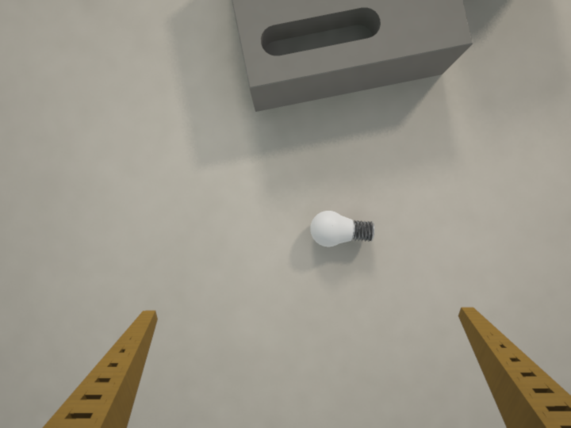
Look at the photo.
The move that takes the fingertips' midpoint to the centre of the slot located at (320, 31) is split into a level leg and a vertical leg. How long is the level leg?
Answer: 13 centimeters
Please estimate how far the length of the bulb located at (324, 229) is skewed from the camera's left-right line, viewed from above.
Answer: 4°
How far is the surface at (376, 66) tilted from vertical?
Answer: 1°
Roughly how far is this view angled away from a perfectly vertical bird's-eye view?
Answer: 3°
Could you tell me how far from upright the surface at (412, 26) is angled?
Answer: 90°
